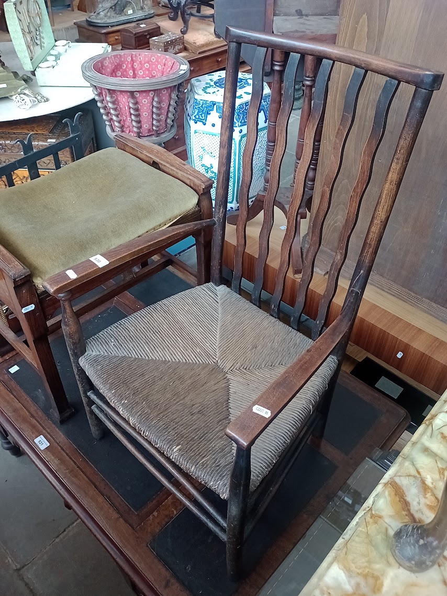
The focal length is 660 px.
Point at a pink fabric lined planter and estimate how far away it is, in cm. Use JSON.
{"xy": [137, 91], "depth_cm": 187.8}
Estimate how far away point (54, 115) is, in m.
2.252
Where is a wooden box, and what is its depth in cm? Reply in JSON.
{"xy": [138, 35], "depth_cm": 306.5}
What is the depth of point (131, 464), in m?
1.489
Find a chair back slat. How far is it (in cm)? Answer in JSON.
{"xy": [309, 161], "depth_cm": 128.7}
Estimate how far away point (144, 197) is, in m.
1.542
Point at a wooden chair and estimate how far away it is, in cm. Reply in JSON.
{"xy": [232, 345], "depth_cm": 137.0}
